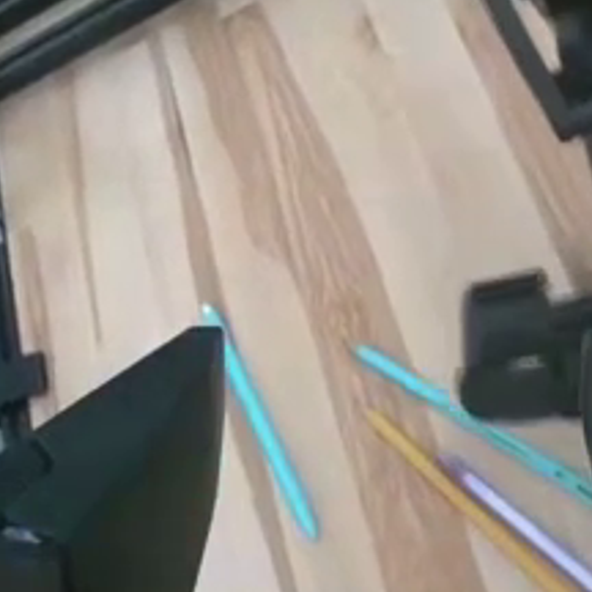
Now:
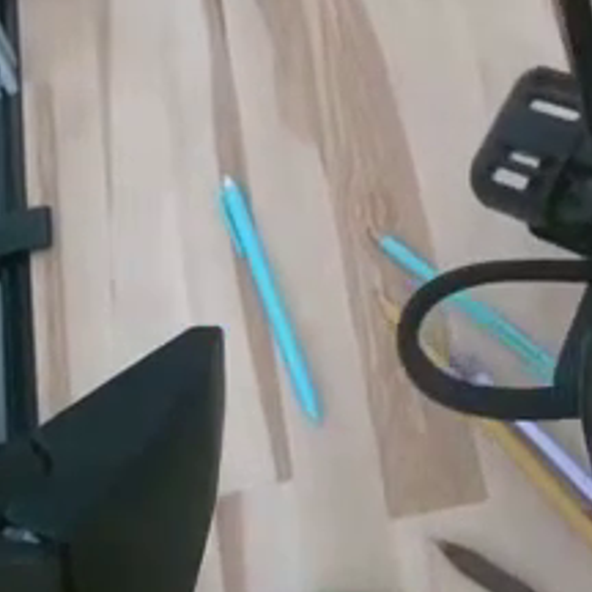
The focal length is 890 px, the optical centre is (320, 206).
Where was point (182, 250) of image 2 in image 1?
hidden
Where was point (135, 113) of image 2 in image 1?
[114, 251]
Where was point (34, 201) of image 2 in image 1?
[28, 348]
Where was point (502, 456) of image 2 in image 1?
[498, 553]
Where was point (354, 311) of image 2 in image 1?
[340, 423]
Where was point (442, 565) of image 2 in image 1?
out of view
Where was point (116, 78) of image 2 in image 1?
[93, 218]
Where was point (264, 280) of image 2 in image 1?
[250, 402]
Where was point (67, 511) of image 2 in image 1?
on the gripper
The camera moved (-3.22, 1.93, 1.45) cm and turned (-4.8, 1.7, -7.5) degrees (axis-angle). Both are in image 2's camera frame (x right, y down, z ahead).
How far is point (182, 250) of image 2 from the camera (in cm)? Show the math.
Same point in image 1: hidden, so can't triangulate
Depth ≈ 48.8 cm
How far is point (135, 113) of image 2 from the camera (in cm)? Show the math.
Same point in image 1: (114, 251)
Lens distortion: small
With the camera's turn undone = (114, 251) rotated by (4.8, -1.7, 7.5) degrees = (87, 147)
Disparity in x = 87 - 135 = -48 px
Pixels from centre = 87 - 320 = -233 px
Depth = (focal length * move right - pixels from centre * move ahead) / disparity = (890 * (-3.22) - (-233) * 1.45) / (-48) = (-2865.8 - (-337.85)) / (-48) = -2527.95 / (-48) = 52.7 cm
